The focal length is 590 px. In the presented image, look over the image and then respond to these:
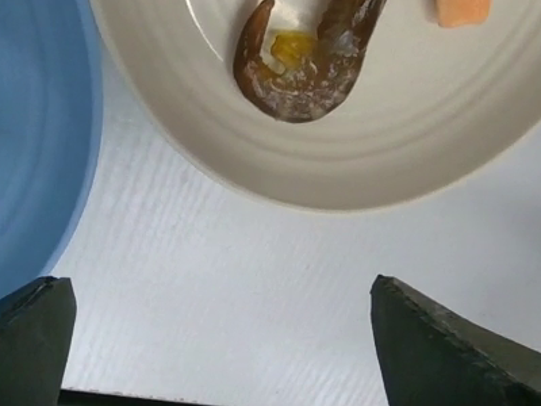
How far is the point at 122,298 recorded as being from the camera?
0.753 feet

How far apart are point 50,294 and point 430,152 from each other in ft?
0.532

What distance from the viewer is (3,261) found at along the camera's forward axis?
18.3 centimetres

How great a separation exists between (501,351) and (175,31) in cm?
14.1

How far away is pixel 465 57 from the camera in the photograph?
9.44 inches

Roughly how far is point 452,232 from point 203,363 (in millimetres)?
131

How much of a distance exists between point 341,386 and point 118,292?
137 millimetres

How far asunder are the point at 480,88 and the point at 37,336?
199 mm

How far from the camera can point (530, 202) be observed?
11.57 inches

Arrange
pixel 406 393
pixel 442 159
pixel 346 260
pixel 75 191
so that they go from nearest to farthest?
1. pixel 406 393
2. pixel 75 191
3. pixel 442 159
4. pixel 346 260

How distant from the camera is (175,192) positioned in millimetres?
218

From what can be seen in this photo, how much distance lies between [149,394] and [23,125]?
0.139 metres

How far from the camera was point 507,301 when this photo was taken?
1.060 ft

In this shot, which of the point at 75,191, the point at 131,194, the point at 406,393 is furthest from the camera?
the point at 131,194

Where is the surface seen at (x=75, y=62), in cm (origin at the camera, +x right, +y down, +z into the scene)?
(-5.5, -4.0, 16.3)

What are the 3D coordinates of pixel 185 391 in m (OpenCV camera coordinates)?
(-0.039, 0.087, 0.266)

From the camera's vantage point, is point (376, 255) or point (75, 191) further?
point (376, 255)

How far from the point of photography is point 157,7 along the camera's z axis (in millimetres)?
184

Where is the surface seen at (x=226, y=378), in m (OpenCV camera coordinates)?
(-0.021, 0.082, 0.271)

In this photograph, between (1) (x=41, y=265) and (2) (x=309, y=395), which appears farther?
(2) (x=309, y=395)

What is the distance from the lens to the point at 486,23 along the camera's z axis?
9.29 inches

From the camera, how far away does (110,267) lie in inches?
8.71

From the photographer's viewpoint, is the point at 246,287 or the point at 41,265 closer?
the point at 41,265
